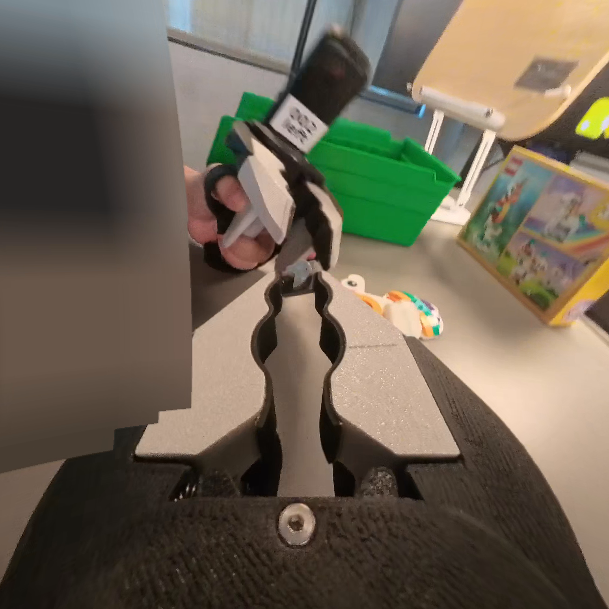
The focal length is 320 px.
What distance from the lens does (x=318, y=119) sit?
25.3cm

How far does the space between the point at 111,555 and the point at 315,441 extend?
15.4 centimetres

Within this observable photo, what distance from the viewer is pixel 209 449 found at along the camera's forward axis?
65 mm

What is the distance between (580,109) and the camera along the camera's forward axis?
1399 mm

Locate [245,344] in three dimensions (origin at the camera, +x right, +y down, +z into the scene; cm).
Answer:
(-1.7, 1.2, 9.2)

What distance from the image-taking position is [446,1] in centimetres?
116.2

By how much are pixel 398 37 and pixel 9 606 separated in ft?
5.371

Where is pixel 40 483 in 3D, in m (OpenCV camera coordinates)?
(-0.118, 0.080, 0.140)

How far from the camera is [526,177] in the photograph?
0.406 m

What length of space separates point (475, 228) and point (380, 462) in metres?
0.497

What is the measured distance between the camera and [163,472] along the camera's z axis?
0.061 metres

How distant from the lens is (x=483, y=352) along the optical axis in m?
0.300

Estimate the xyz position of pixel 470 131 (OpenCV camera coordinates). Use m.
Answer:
(1.308, -1.364, 2.531)

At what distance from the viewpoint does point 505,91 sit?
1.589 ft

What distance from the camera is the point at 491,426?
70 mm

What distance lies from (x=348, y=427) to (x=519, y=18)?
2.310ft

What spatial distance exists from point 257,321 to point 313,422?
120 millimetres

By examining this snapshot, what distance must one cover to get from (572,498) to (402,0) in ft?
5.164
